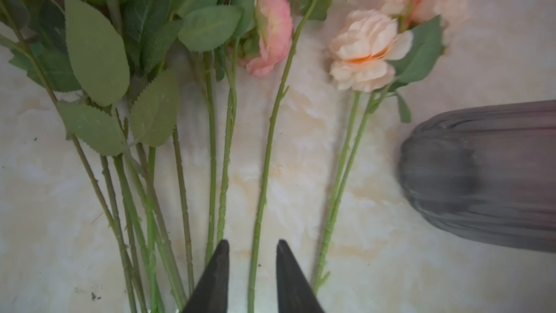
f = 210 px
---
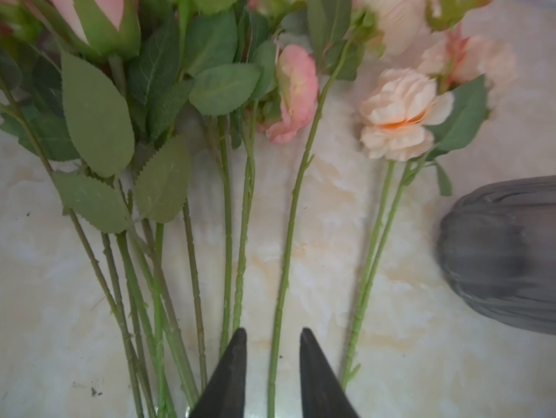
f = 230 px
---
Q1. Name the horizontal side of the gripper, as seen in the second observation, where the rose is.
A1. Right.

